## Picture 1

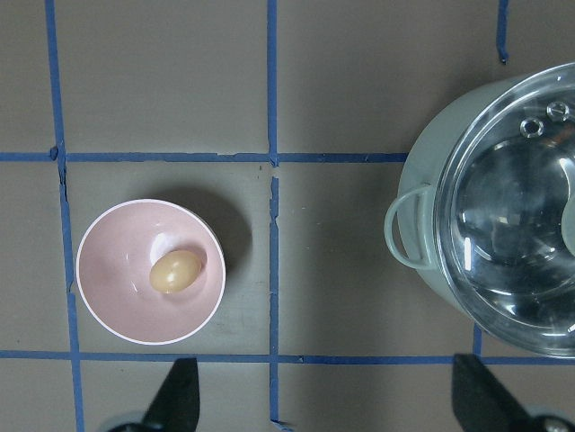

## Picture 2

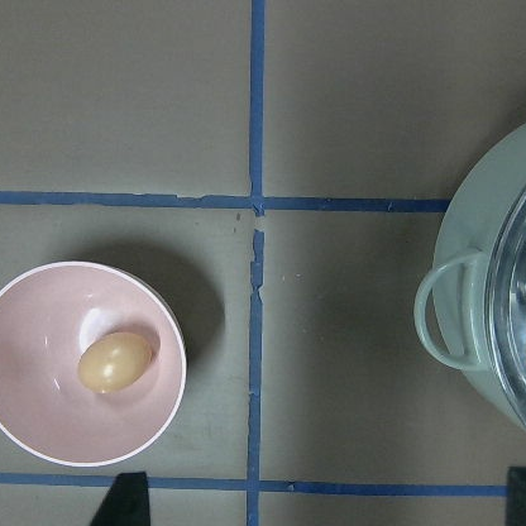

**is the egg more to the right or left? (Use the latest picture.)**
left

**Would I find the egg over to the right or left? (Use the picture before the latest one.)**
left

